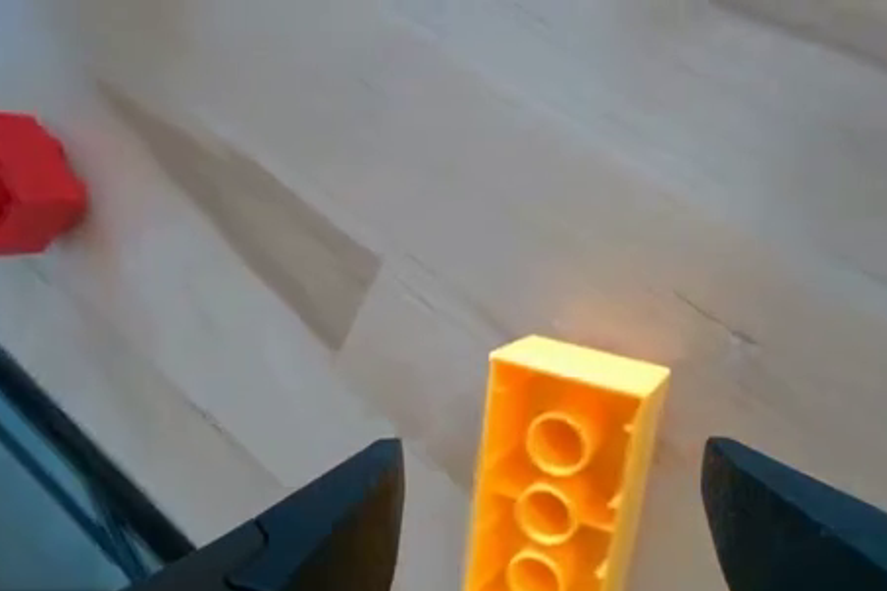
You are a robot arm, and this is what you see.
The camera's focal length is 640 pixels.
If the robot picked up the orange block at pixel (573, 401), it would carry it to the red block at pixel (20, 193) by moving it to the left in the frame.
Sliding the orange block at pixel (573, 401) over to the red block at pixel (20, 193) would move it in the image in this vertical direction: up.
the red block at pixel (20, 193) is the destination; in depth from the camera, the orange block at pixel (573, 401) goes farther
